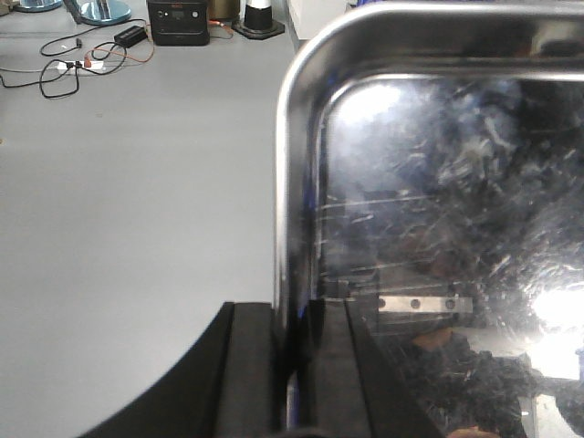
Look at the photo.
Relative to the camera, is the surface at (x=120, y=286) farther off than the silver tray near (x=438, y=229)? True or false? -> True.
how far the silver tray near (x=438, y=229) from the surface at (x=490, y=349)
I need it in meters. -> 0.046 m.
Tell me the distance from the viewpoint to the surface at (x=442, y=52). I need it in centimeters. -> 13.9 cm.
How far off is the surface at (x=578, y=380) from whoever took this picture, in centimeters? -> 16.0 cm.
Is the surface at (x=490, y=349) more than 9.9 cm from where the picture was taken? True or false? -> True.
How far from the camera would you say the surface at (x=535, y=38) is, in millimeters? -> 142 mm.
